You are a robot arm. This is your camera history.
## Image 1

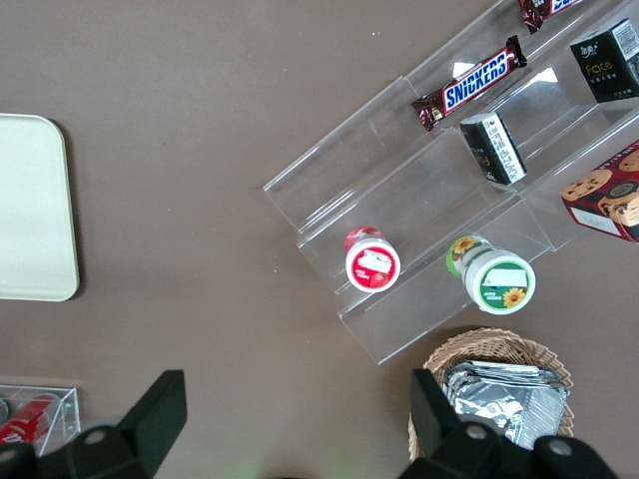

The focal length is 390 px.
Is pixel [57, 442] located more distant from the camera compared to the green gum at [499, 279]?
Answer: Yes
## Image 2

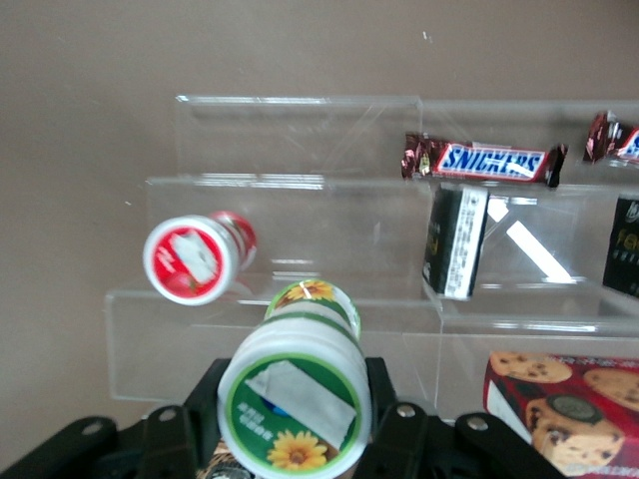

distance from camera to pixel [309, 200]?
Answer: Around 15.6 inches
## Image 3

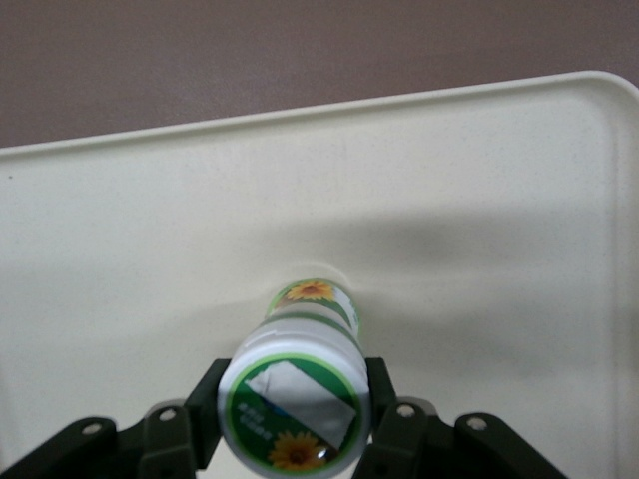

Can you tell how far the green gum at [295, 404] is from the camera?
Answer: Around 5.0 inches
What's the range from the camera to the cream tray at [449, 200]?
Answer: Around 7.9 inches
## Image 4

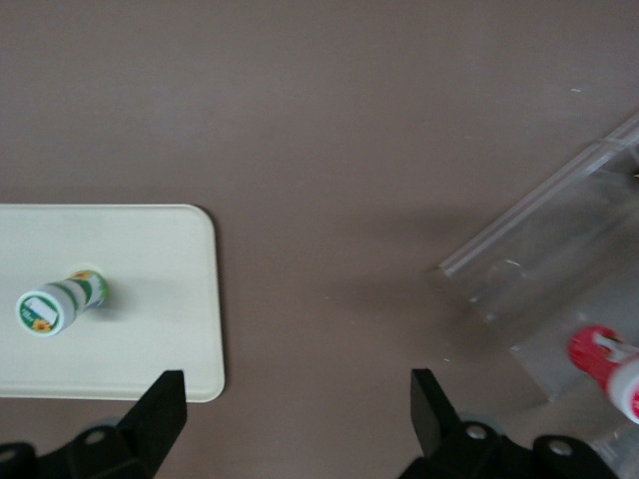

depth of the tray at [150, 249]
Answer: Around 18.9 inches
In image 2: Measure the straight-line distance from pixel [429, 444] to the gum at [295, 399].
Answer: Around 1.8 inches
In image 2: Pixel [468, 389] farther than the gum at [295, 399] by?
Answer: Around 5.6 inches
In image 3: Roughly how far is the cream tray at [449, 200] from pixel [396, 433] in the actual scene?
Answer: Around 5.3 inches
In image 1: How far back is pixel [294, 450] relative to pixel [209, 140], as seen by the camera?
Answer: Around 4.7 inches
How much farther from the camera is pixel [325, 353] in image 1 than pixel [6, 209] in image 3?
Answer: 15.3 inches
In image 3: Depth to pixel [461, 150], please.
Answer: Around 7.8 inches
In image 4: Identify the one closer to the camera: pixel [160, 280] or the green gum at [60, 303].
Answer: The green gum at [60, 303]
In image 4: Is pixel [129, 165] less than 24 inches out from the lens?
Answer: Yes
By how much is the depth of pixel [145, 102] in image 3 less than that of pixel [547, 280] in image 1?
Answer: 14.5 inches
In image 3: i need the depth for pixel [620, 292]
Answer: Around 8.1 inches
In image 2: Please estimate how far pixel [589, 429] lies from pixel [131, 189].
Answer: Around 16.6 inches
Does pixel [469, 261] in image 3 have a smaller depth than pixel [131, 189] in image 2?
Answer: Yes
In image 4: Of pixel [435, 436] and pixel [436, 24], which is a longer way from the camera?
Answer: Pixel [436, 24]
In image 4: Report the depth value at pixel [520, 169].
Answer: Around 17.2 inches
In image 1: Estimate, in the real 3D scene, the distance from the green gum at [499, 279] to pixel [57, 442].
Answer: Around 28.9 inches
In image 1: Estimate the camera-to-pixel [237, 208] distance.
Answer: Around 21.5 inches
